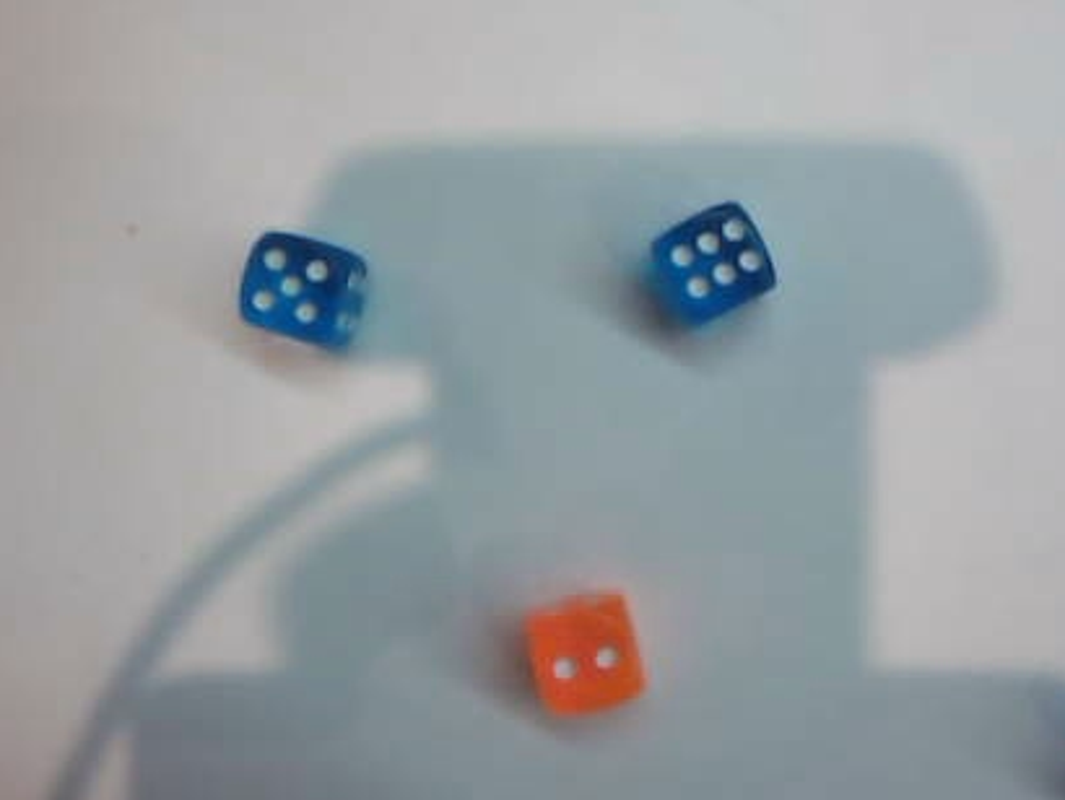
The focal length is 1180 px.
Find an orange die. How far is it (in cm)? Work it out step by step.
Location: (583, 648)
Endpoints: (570, 597), (597, 708)
Span in pixels = √((597 - 570)² + (708 - 597)²) = 114 px
Real span ≈ 1.3 cm
Depth = focal length · real span / span in pixels = 1180 · 1.3 / 114 = 13.5 cm
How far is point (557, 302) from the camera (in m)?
0.15
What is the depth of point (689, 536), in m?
0.15
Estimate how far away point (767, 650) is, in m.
0.15
